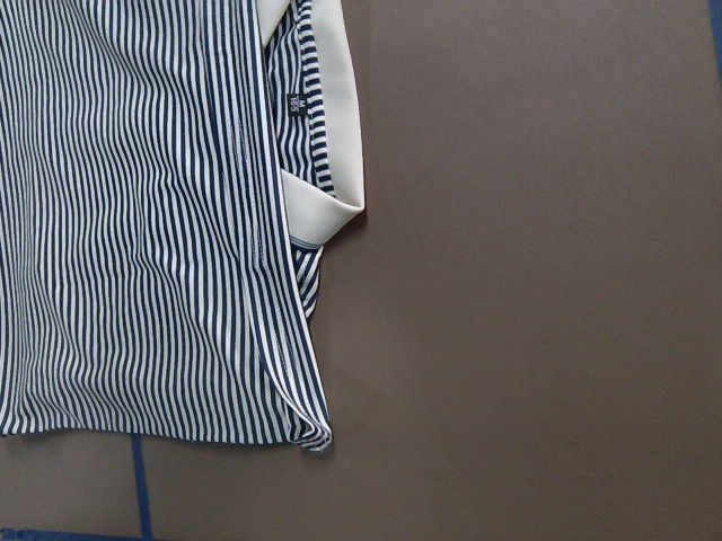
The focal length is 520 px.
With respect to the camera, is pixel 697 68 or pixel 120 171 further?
pixel 120 171

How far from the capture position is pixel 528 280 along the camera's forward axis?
0.287 metres

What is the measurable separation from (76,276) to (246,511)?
21.4 cm

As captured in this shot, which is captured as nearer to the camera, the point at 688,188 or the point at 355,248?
the point at 688,188

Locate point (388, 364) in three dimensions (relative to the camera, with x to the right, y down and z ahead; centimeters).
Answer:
(1.6, 5.8, 31.4)

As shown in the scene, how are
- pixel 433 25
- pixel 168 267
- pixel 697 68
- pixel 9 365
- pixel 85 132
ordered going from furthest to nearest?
pixel 9 365 > pixel 85 132 > pixel 168 267 > pixel 433 25 > pixel 697 68

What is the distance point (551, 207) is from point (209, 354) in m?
0.233

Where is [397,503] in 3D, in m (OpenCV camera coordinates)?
(0.021, 0.140, 0.312)

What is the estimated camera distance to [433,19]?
0.304 meters

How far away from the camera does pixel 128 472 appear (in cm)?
38.2

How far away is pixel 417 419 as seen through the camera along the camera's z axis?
30.8 centimetres

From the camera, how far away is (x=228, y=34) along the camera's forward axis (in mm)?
338

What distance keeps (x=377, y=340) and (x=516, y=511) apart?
0.121 meters

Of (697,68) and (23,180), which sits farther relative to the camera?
(23,180)

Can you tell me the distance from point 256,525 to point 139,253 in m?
0.204

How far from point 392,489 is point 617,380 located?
0.470 feet

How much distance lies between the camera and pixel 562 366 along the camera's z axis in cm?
28.1

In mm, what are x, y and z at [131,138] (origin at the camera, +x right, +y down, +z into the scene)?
(-164, -93, 370)

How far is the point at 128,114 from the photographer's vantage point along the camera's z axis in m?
0.371

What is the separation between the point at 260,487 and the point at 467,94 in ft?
0.915

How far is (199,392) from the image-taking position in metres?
0.348

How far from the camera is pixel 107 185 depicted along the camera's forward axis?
384 mm

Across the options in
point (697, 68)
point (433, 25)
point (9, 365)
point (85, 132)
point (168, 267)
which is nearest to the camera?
point (697, 68)
